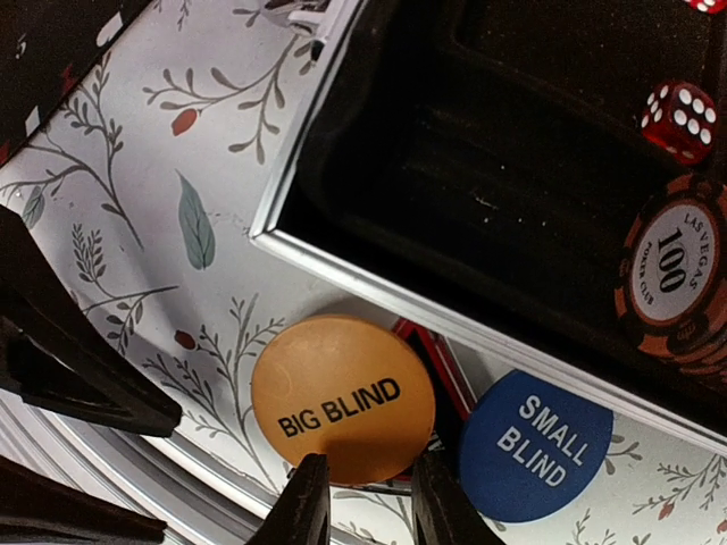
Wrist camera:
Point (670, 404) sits 61 mm from the camera.
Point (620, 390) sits 62 mm from the camera.
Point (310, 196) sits 68 mm from the camera.
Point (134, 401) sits 89 mm from the camera.
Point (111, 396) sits 87 mm from the camera.
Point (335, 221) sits 72 mm from the camera.
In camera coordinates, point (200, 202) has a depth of 108 mm.
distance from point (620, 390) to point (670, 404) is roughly 16 mm
